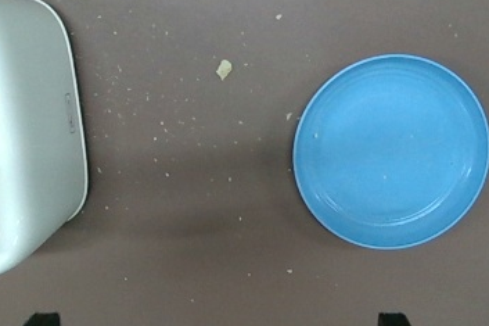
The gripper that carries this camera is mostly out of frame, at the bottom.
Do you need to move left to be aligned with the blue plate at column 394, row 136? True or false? false
